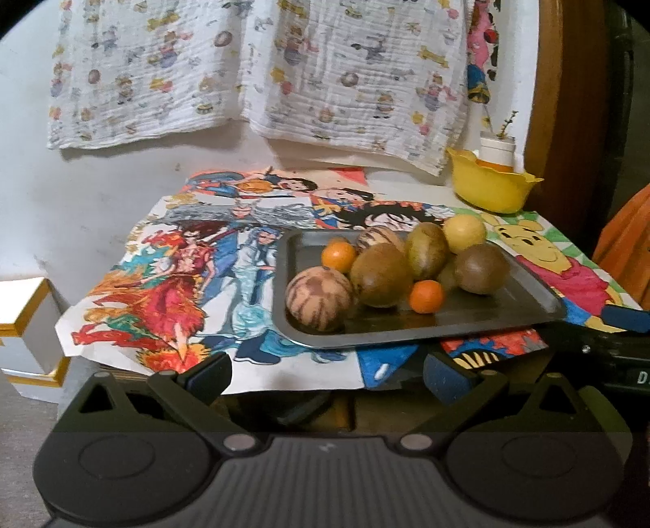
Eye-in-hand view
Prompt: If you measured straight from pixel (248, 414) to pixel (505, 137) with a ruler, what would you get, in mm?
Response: 627mm

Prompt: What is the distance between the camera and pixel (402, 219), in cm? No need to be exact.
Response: 45cm

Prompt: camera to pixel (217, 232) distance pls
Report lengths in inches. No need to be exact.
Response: 14in

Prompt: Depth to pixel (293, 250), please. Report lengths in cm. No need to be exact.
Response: 34cm

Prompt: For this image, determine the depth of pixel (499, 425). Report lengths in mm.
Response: 58mm

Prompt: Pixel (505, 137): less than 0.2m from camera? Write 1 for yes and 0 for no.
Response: 0

